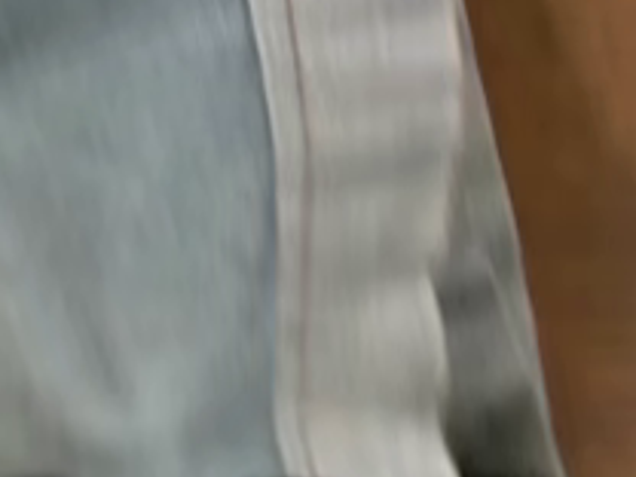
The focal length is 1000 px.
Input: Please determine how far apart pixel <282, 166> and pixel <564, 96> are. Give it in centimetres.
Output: 5.0
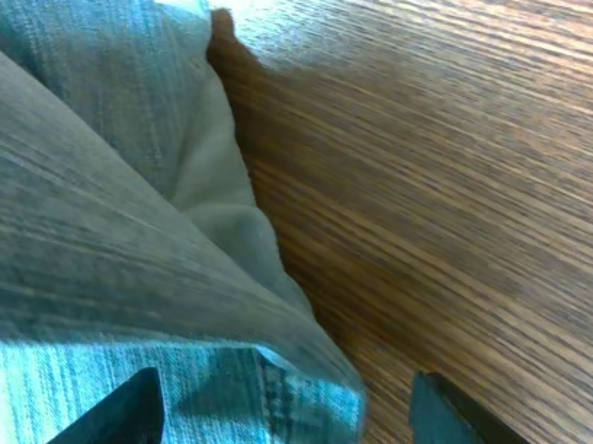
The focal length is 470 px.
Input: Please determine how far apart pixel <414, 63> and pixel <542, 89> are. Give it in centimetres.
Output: 3.4
